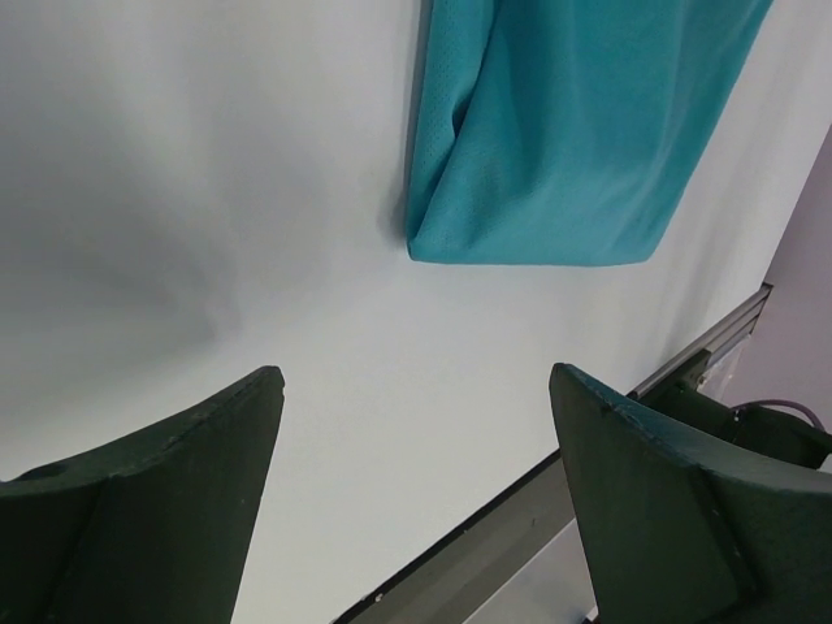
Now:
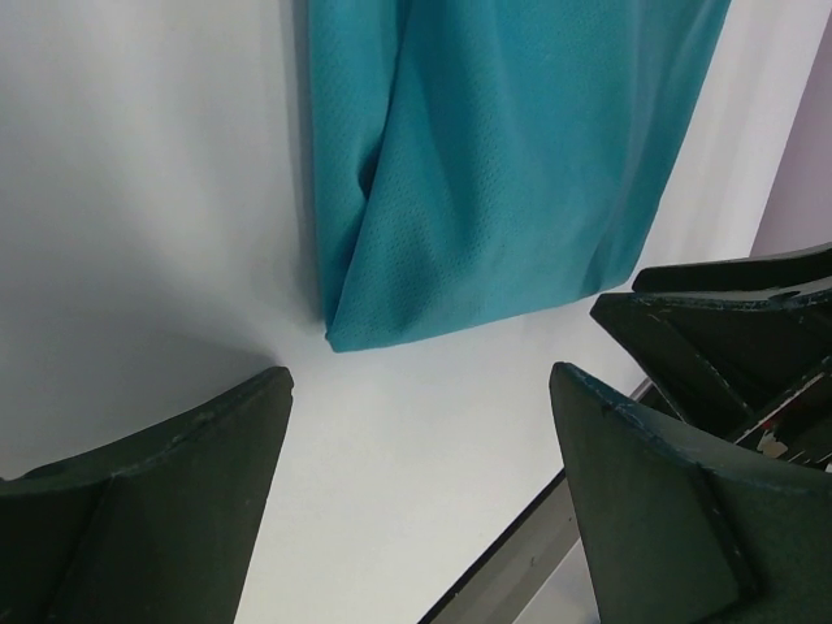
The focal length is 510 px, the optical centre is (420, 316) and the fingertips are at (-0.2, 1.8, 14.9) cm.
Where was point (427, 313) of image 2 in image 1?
[491, 236]
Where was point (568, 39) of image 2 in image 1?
[624, 32]
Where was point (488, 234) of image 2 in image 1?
[547, 174]
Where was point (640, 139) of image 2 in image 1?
[671, 129]
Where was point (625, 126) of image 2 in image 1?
[660, 113]
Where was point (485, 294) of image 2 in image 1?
[536, 231]
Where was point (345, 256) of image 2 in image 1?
[432, 182]
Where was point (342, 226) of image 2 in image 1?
[433, 158]
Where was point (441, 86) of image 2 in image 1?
[522, 55]
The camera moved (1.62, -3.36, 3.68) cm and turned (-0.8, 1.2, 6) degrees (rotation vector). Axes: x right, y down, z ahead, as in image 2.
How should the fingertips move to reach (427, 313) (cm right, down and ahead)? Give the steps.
Same point in image 1: (491, 236)
Lens distortion: small
Corrected for the turn = (491, 236) rotated by (0.8, -1.2, -6) degrees = (471, 222)
Disparity in y = 222 − 313 = -91 px
Pixels from centre = 222 − 316 = -94 px
Depth = (focal length × move down − pixels from centre × move ahead) ÷ disparity = (510 × (-3.36) − (-94) × 3.68) ÷ (-91) = (-1713.6 − (-345.92)) ÷ (-91) = -1367.68 ÷ (-91) = 15.0 cm
Right of the camera = (x − centre x) × depth ÷ focal length = (427 − 420) × 15.0 ÷ 510 = 0.2 cm
Down from the camera = (y − centre y) × depth ÷ focal length = (313 − 316) × 15.0 ÷ 510 = -0.1 cm
Offset = (right, down, depth) − fingertips = (0.2, -0.1, 15.0) − (-0.2, 1.8, 14.9) = (0.4, -1.9, 0.1) cm
If I closed now, would that point be between the fingertips? maybe
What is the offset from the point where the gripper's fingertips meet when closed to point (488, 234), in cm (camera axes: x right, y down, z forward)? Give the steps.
Same point in image 1: (547, 174)
Lens distortion: small
Corrected for the turn = (547, 174) rotated by (0.8, -1.2, -6) degrees = (520, 155)
Disparity in y = 155 − 234 = -79 px
Pixels from centre = 155 − 316 = -161 px
Depth = (focal length × move down − pixels from centre × move ahead) ÷ disparity = (510 × (-3.36) − (-161) × 3.68) ÷ (-79) = (-1713.6 − (-592.48)) ÷ (-79) = -1121.12 ÷ (-79) = 14.2 cm
Right of the camera = (x − centre x) × depth ÷ focal length = (488 − 420) × 14.2 ÷ 510 = 1.9 cm
Down from the camera = (y − centre y) × depth ÷ focal length = (234 − 316) × 14.2 ÷ 510 = -2.3 cm
Offset = (right, down, depth) − fingertips = (1.9, -2.3, 14.2) − (-0.2, 1.8, 14.9) = (2.1, -4.1, -0.7) cm
If I closed now, would that point be between the fingertips? no
